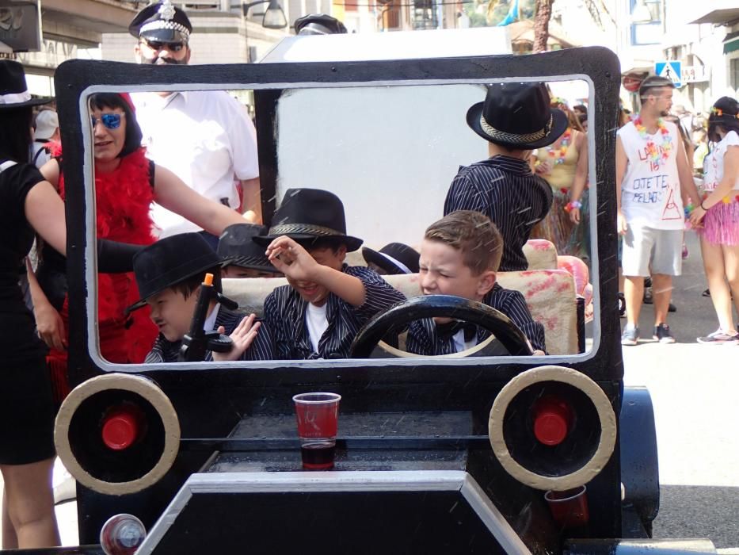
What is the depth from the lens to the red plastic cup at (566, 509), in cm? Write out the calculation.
Edge pixels: (544, 497), (587, 497)
True size across the view ≈ 9.4 cm
Size in pixels = 587 - 544 = 43 px
Focal length ≈ 1050 px
Depth = focal length * true size / size in pixels = 1050 * 9.4 / 43 = 229.5 cm
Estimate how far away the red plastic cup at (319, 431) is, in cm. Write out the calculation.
Edge pixels: (316, 392), (316, 470)
True size across the view ≈ 14.9 cm
Size in pixels = 470 - 392 = 78 px
Depth = focal length * true size / size in pixels = 1050 * 14.9 / 78 = 200.6 cm
